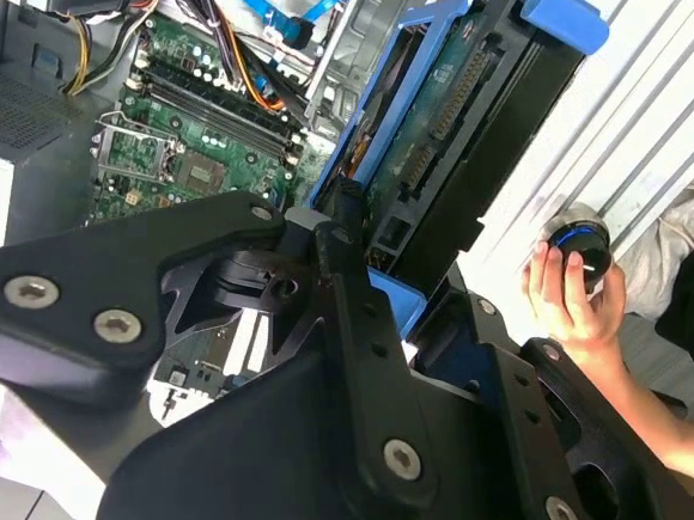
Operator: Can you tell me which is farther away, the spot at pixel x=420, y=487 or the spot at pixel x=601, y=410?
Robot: the spot at pixel x=601, y=410
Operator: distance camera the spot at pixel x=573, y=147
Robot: 0.458 m
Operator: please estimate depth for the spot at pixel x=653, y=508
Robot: 0.081 m
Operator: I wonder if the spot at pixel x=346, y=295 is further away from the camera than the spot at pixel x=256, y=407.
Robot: yes
